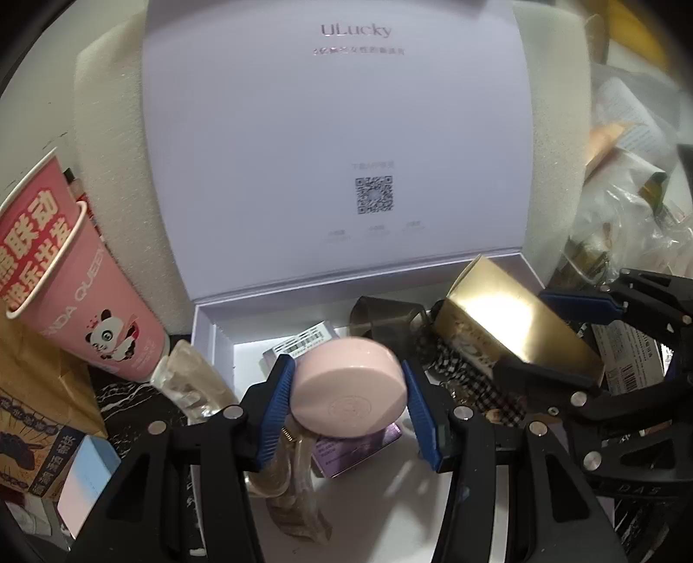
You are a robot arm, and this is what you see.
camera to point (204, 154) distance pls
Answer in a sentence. The picture puts point (204, 154) at a depth of 10.3 centimetres.
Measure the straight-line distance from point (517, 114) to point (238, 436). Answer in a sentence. Point (517, 114) and point (238, 436) are 21.1 centimetres apart.
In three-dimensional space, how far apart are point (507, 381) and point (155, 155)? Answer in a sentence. The Euclidean distance from point (507, 381) to point (155, 155) measures 20.2 centimetres.
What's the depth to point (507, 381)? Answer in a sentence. The picture puts point (507, 381) at a depth of 10.0 centimetres.
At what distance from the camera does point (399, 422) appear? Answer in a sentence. The picture puts point (399, 422) at a depth of 15.2 centimetres.
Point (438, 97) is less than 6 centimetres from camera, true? No
